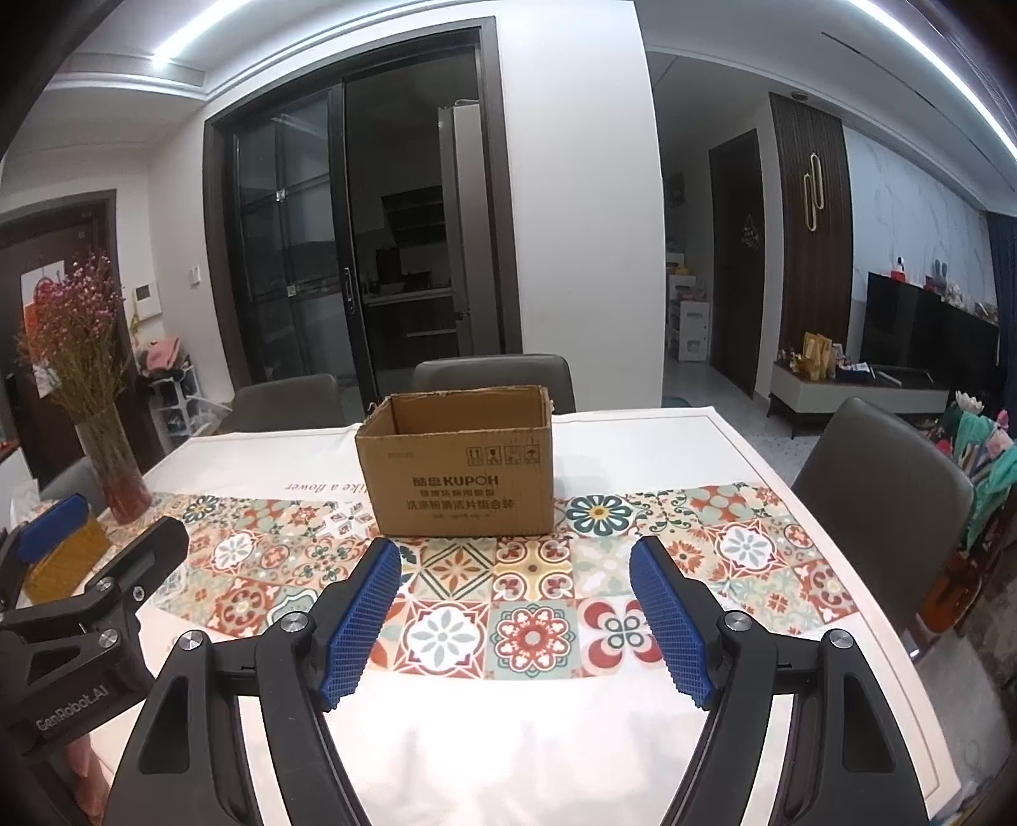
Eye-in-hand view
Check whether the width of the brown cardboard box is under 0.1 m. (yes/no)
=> no
